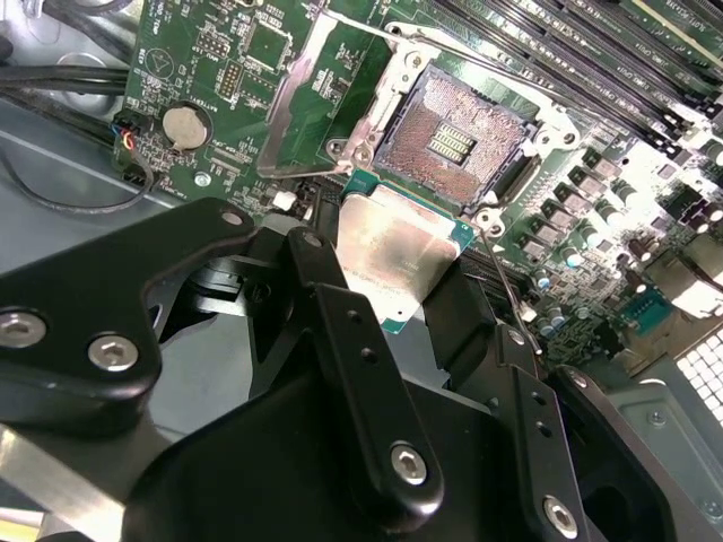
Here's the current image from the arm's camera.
I'd like the distance from the camera to the cover at <297, 81>. Answer in inches. Reply in plain English.
Answer: The depth is 7.7 inches.
What distance is the cpu at <391, 244> from the camera at (inches)? Reply in plain English.
Answer: Somewhere near 6.0 inches.
The point at <284, 461> is how far from the camera (inches)? Reply in plain English.
Answer: 2.6 inches or so.
From the camera, how far is the point at <636, 468> (inches)? Reply in plain English.
Answer: Around 3.7 inches.
The point at <487, 470> and the point at <270, 62>: how much farther off is the second one (inches)? Reply in plain English.
Answer: Close to 4.4 inches.
